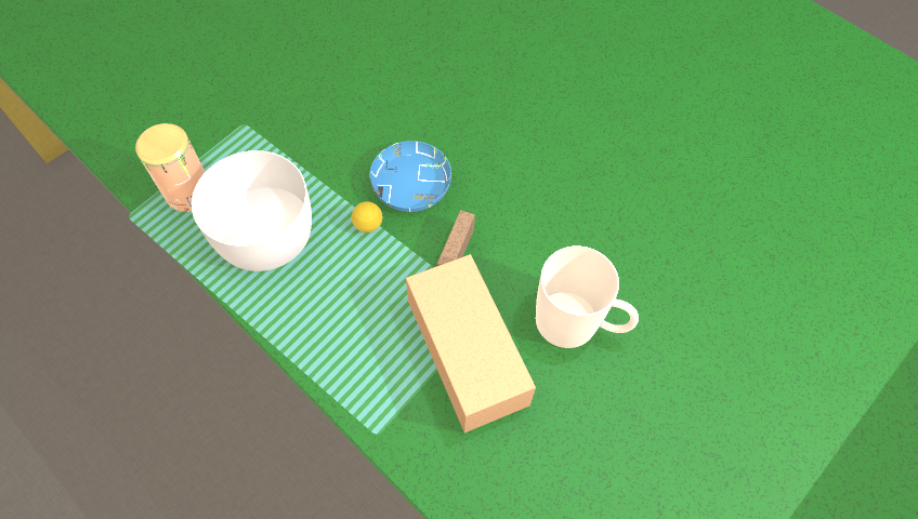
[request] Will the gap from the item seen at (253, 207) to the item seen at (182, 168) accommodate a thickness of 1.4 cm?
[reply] Yes
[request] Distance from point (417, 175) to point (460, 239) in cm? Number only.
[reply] 14.6
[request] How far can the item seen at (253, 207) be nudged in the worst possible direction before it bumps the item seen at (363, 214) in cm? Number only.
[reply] 5.4
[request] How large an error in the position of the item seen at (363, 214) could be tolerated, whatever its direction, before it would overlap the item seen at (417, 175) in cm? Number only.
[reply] 1.1
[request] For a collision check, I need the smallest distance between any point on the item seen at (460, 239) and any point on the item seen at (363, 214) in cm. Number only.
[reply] 10.0
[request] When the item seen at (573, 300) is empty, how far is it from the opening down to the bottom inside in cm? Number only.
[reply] 11.4
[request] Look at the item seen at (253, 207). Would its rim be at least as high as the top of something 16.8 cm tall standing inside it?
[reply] No
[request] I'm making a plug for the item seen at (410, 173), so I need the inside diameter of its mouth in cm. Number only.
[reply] 11.5
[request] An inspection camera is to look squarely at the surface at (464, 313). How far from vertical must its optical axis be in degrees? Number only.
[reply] 0
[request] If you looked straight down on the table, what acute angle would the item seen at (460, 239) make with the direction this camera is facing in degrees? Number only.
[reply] 19
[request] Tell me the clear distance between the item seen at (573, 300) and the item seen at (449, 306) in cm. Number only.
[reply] 5.0
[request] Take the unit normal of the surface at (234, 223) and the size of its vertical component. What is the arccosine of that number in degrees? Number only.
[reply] 0
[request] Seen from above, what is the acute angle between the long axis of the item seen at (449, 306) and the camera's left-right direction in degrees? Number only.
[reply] 67
